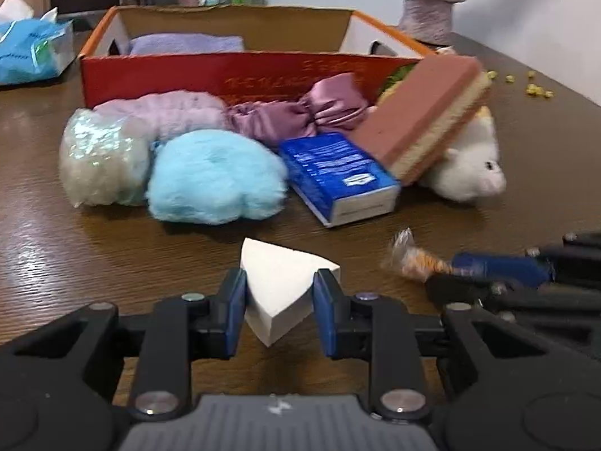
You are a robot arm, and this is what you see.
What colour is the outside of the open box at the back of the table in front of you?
Red with orange edges
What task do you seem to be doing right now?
I seem to be picking up or placing a small white angular object on a table.
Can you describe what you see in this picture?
A black gripper is at a white angular object on a dark wooden table, with soft items, a small blue and white pack, a layered block and an open box behind it.
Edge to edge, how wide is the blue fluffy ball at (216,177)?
3.1 inches
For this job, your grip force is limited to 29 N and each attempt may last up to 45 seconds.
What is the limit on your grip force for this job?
My grip force is limited to 29 N.
